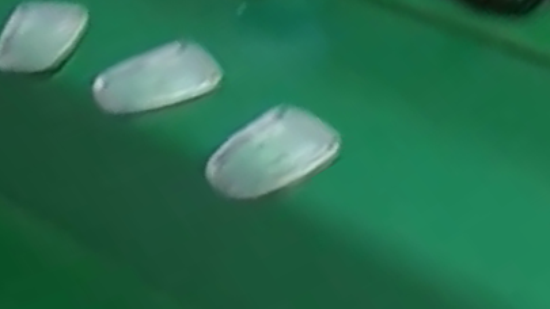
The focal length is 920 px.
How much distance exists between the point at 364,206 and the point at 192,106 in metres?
0.17

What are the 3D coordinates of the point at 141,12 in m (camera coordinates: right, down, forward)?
(-0.159, -0.169, 1.092)

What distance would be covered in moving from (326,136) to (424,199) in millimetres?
93

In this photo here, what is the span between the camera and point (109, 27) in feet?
3.67

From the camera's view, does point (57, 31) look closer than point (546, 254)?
No

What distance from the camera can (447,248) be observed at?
28.12 inches

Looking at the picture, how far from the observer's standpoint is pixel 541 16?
2.849 feet

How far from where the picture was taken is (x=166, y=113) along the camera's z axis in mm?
739

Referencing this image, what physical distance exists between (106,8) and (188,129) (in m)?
0.40

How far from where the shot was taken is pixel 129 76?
78.0 cm

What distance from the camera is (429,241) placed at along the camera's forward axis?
2.335ft

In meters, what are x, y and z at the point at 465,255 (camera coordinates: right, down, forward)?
(0.148, 0.079, 0.717)

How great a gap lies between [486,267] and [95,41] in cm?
62.3

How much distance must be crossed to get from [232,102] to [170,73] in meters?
0.07

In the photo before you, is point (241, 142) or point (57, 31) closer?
point (241, 142)

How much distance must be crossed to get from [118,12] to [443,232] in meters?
0.55

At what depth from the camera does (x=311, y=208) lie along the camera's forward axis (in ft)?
2.23

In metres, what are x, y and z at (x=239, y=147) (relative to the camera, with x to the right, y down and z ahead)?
(-0.027, -0.006, 0.703)

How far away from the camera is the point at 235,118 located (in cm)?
75.5

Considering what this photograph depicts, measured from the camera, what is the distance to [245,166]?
2.275ft
